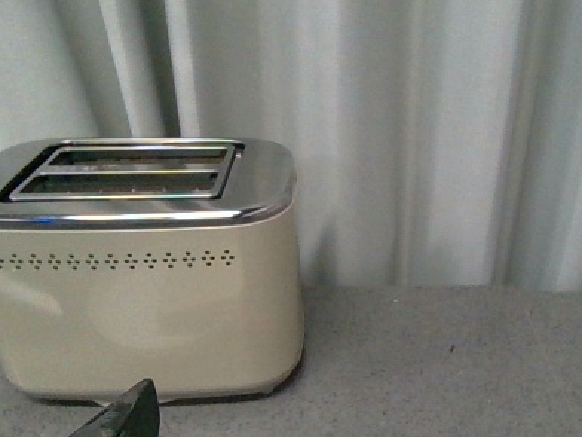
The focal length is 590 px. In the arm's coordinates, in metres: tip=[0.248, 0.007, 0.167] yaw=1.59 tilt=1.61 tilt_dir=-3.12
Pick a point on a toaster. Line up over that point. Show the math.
Toaster: at (134, 286)
Spot straight below the gripper: below the image
Offset right in the image ≈ -0.162 m
Offset up in the image ≈ 0.289 m
Image right, in the arm's axes = (cos(yaw), sin(yaw)) = (cos(1.59), sin(1.59)) = (-0.019, 1.000)
Image up, in the arm's axes = (-sin(yaw), cos(yaw)) = (-1.000, -0.019)
Move = offset right · image right + offset up · image up = -0.162 · (-0.019, 1.000) + 0.289 · (-1.000, -0.019) = (-0.286, -0.167) m
Goal = tip + move = (0.248, 0.007) + (-0.286, -0.167) = (-0.038, -0.160) m
Distance to move = √((-0.286)² + (-0.167)²) = 0.331 m
Lined up before moving (within 0.02 m)? 0.331 ≥ 0.02, so no
